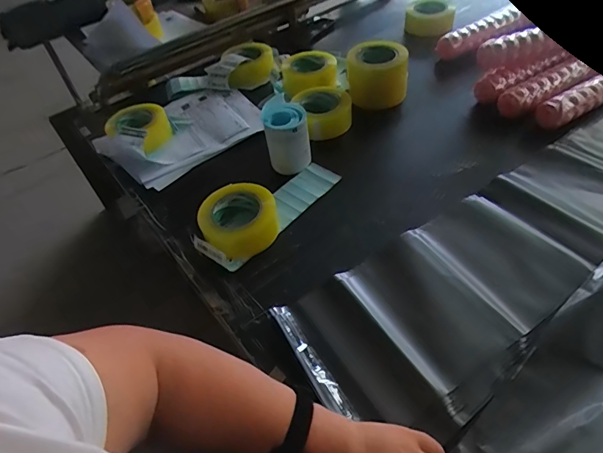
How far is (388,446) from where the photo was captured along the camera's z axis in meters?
0.399

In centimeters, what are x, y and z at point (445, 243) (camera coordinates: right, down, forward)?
(21.9, 2.5, 63.9)

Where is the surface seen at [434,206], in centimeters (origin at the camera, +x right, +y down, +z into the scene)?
(21.8, -3.3, 68.8)

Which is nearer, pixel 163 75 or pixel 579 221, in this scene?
pixel 579 221

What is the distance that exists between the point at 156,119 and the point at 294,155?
1.189ft

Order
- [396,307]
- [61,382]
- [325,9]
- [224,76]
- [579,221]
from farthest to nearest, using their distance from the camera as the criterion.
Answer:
[325,9]
[224,76]
[579,221]
[396,307]
[61,382]

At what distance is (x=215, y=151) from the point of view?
0.860m

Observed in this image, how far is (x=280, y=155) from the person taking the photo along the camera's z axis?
0.759 m

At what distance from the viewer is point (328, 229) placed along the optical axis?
2.199 ft

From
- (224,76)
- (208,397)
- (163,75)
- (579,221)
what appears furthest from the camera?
(163,75)

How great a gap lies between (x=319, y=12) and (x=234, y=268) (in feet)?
3.338

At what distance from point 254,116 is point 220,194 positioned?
30.1 cm

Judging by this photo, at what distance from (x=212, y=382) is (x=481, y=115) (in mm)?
758

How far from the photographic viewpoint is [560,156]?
732 millimetres

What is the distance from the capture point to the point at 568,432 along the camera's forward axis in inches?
16.87

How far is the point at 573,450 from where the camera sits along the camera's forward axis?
0.413m

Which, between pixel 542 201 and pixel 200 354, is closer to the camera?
pixel 200 354

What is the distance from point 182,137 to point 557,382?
0.786 meters

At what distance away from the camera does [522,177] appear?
0.711 meters

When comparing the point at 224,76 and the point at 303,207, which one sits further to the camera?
the point at 224,76

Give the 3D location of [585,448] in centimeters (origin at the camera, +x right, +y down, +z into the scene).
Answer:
(27.7, 21.7, 41.0)

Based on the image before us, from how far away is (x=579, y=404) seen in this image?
0.450m

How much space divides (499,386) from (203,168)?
0.628 meters
